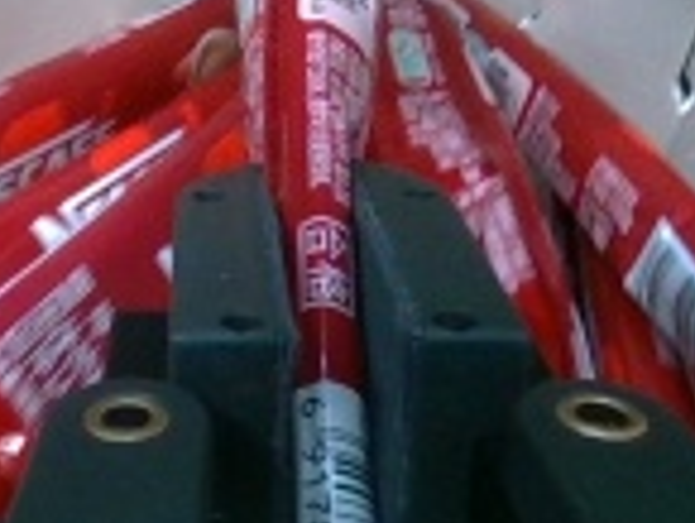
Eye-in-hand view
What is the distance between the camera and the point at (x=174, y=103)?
About 16.6 centimeters.
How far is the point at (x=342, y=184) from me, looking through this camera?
About 10.8 centimeters.
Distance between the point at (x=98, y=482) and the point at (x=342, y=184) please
About 5.1 centimeters.
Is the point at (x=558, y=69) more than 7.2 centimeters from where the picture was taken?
Yes.
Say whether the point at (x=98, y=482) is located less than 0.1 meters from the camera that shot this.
Yes.
